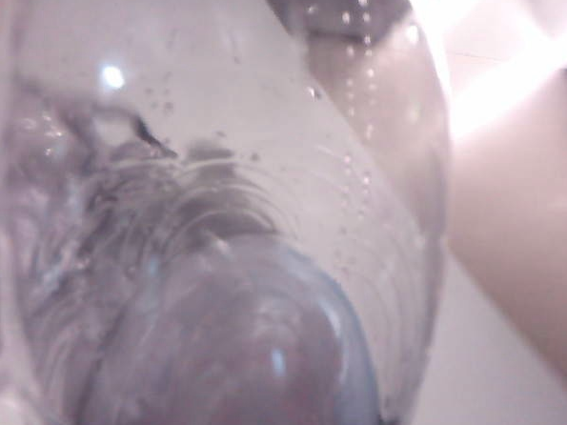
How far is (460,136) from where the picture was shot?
208.0 centimetres

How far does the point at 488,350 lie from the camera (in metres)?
0.363

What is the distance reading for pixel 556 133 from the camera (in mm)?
2657

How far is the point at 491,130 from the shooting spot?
7.377 ft

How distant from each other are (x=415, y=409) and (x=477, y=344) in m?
0.100

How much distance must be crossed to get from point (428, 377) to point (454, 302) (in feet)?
0.267

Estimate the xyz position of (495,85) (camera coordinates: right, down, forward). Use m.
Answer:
(1.269, -0.764, 2.577)

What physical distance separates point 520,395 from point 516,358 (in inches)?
1.29

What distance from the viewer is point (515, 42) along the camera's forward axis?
3.057 meters

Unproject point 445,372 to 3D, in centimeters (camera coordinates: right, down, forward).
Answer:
(12.1, 11.9, 32.4)

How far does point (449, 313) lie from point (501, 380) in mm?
68

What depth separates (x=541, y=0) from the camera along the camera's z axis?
339.6 cm

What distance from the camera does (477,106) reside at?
7.640ft

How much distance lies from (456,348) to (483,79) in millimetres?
2579

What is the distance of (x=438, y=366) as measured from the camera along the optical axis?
1.061 ft

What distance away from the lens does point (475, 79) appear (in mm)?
2470

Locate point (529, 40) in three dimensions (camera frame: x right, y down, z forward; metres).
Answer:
(1.850, -1.295, 3.219)
